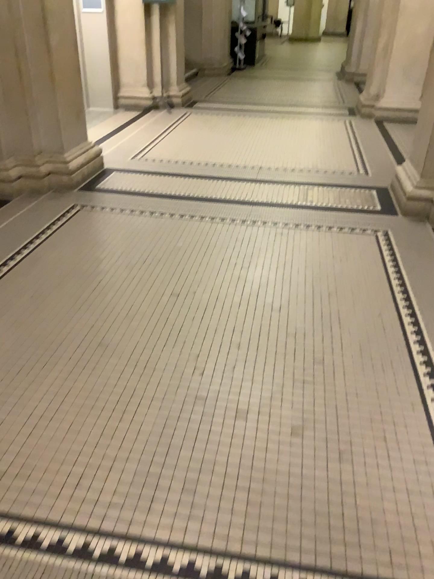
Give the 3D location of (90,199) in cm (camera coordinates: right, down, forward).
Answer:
(-105, -70, 402)

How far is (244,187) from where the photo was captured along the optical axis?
436 cm

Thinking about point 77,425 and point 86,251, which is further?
point 86,251

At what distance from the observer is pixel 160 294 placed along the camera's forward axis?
2701mm

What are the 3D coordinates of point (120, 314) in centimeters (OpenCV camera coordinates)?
(-50, 16, 251)

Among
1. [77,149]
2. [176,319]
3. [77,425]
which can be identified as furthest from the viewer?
[77,149]

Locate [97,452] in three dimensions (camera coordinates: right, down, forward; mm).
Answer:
(-429, 610, 1732)

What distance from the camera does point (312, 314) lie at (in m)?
2.56

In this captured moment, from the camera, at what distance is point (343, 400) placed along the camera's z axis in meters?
2.00

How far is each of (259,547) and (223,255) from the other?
1.97 metres

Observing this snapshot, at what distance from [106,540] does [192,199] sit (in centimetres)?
300

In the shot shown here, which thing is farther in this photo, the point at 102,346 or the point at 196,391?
the point at 102,346

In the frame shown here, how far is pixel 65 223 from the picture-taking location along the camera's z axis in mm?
3551

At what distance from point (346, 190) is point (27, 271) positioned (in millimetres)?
2832

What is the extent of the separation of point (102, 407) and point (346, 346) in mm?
1173

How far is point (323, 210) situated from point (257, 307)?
1616mm

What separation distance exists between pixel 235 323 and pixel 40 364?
0.95 m

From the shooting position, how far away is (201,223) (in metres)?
3.59

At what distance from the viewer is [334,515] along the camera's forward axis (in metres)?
1.54

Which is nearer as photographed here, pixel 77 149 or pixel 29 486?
pixel 29 486

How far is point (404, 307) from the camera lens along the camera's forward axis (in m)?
2.63

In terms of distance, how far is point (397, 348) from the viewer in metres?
2.33

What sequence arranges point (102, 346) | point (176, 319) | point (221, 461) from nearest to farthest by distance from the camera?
point (221, 461)
point (102, 346)
point (176, 319)
